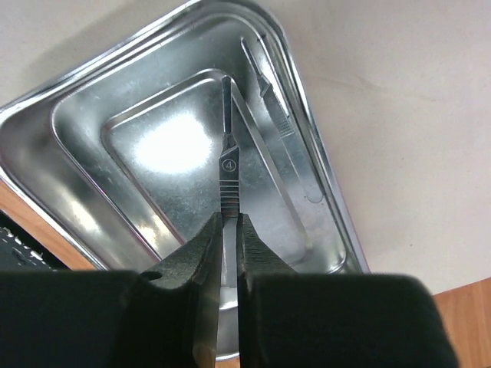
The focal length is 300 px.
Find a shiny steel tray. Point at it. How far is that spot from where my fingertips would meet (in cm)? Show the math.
Where the fingertips would meet: at (230, 221), depth ≈ 14.9 cm
Shiny steel tray: at (110, 149), depth ≈ 19.4 cm
Forward = object depth - fingertip depth = 19.4 - 14.9 = 4.5 cm
Right of the fingertips ≈ -8.1 cm
Down from the fingertips ≈ -4.1 cm
Distance = √(forward² + right² + down²) = √(4.5² + (-8.1)² + (-4.1)²) = 10.1 cm
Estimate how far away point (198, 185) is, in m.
0.211
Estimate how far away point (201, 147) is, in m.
0.196
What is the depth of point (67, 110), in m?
0.179
